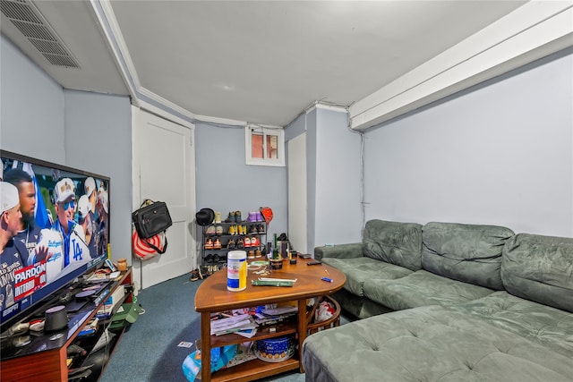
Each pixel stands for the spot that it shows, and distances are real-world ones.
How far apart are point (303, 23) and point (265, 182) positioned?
2.68m

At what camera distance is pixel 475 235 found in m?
1.84

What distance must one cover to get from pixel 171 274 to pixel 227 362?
7.25 feet

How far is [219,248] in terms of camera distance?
11.5ft

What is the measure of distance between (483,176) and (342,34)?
5.51 feet

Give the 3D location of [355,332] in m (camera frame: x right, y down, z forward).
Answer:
(0.33, 0.68, 1.13)

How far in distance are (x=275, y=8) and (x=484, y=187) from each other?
2.18 meters

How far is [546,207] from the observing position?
65.1 inches

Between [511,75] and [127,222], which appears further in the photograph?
[127,222]

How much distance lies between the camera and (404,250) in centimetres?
231

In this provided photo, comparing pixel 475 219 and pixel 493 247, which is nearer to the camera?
pixel 493 247

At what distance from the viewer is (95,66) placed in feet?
6.36

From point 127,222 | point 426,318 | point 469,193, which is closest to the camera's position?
point 426,318

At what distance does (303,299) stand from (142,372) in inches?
43.9

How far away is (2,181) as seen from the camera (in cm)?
91

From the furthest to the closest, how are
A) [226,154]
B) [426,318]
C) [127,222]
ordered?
[226,154] > [127,222] > [426,318]

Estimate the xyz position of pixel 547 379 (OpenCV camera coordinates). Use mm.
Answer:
(906, 656, 812)

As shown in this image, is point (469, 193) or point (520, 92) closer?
point (520, 92)

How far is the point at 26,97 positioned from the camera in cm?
178

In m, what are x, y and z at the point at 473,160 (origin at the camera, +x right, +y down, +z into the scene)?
(1.66, -0.27, 2.08)

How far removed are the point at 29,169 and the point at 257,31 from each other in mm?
1646

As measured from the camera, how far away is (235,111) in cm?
348

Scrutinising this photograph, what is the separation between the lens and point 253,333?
1390 mm
